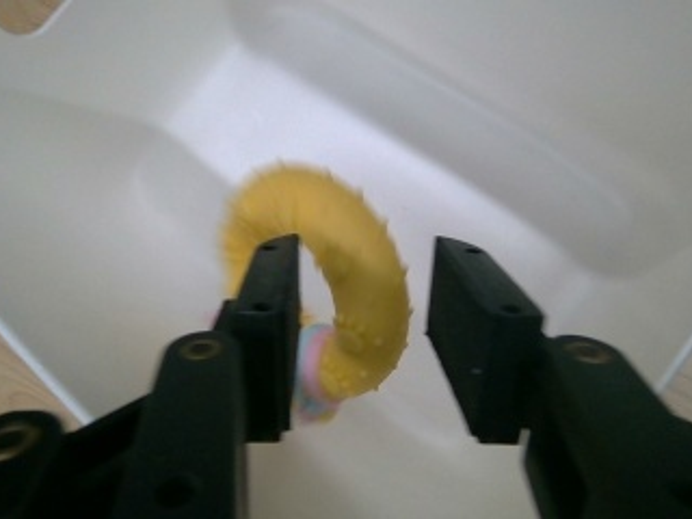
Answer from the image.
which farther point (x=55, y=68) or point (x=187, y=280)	point (x=187, y=280)
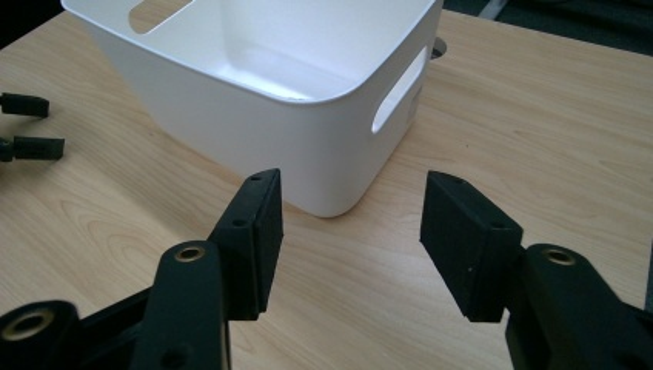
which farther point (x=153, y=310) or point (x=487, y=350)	point (x=487, y=350)
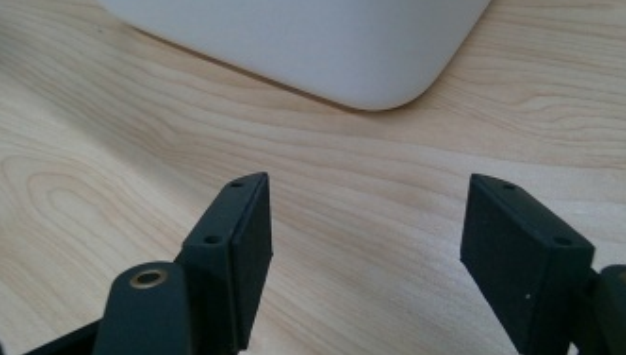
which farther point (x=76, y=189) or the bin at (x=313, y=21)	point (x=76, y=189)
